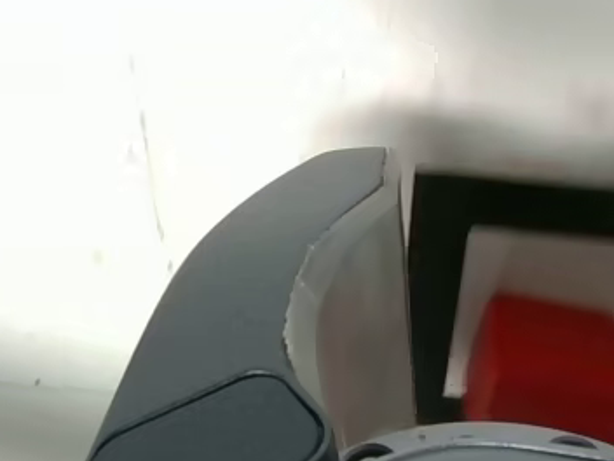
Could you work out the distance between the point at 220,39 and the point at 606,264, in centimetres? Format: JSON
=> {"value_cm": 12.9}
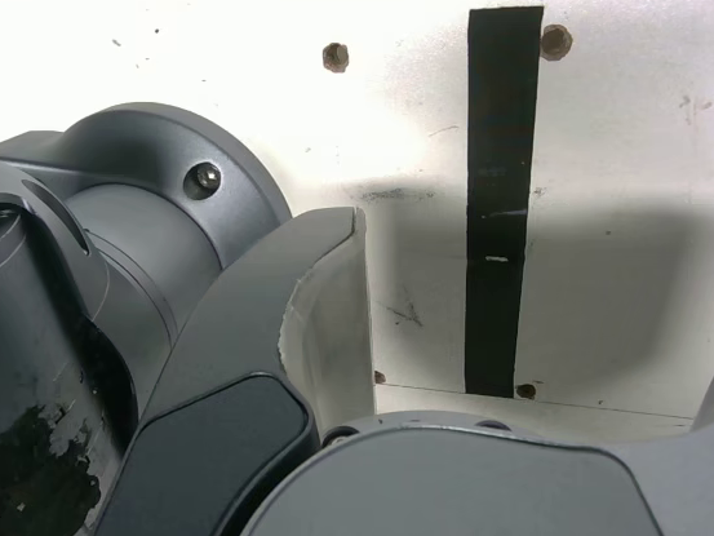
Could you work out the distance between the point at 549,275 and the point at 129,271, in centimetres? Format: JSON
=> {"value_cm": 13.8}
